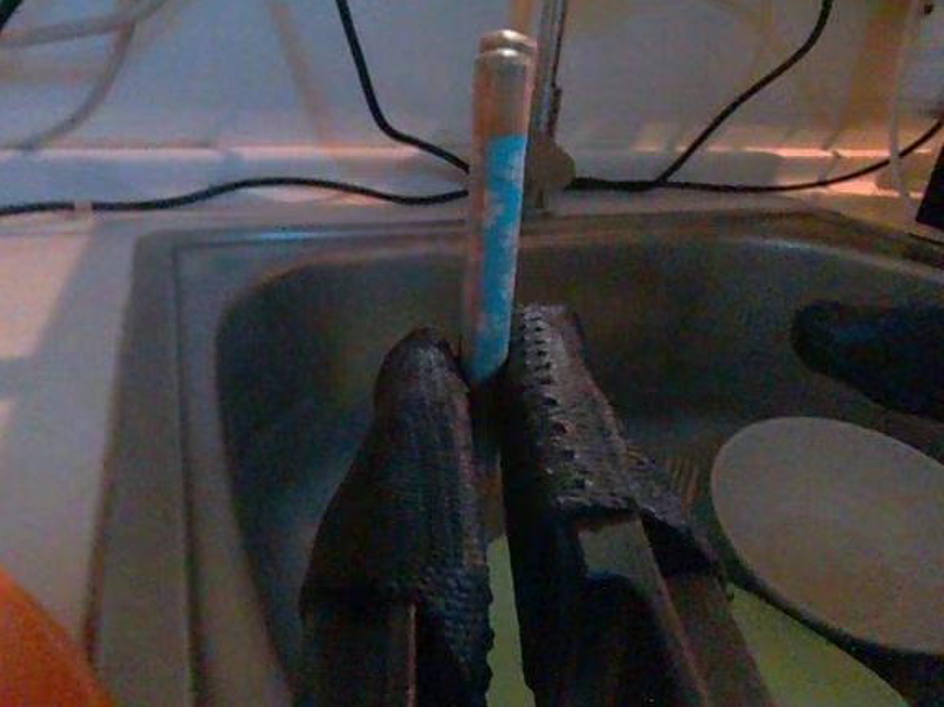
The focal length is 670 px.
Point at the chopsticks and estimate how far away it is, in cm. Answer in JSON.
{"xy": [493, 199], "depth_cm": 8.2}
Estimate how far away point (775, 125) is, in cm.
58.0
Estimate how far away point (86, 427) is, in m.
0.208
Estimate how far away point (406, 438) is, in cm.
7.0
